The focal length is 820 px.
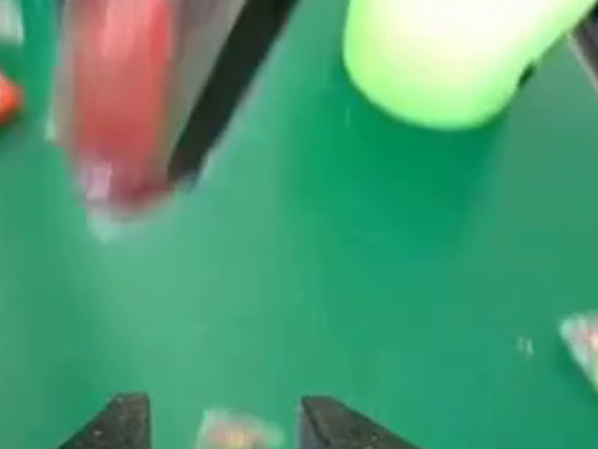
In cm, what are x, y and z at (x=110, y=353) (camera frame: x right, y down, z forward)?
(-9.0, 6.1, 37.9)

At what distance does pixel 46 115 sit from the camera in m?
0.455

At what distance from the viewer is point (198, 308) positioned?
40.4 cm

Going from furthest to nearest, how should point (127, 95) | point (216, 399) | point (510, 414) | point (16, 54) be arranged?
point (16, 54)
point (510, 414)
point (216, 399)
point (127, 95)

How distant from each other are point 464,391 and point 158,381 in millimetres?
148

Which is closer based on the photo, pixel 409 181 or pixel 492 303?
pixel 492 303

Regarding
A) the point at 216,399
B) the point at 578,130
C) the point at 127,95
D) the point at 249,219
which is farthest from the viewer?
the point at 578,130

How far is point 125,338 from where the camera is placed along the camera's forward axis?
38.5 centimetres

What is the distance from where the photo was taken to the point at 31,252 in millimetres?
401

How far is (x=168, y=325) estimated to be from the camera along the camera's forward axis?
0.394 metres

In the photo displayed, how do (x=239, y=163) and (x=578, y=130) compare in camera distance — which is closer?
(x=239, y=163)

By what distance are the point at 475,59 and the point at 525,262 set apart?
4.38 inches

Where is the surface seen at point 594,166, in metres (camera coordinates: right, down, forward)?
(0.169, -0.033, 0.520)

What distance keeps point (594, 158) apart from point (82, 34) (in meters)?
0.458

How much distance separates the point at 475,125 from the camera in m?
0.519

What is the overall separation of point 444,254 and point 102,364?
19.3cm

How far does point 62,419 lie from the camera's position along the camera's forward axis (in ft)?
1.163

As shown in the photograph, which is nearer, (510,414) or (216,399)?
(216,399)

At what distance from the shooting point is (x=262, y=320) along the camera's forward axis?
1.339 feet

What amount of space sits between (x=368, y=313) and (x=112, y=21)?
0.328m

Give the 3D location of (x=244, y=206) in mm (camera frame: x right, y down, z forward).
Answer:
(-31, -9, 447)

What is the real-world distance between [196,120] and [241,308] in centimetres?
29.8

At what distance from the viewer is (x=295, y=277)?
42.7 cm
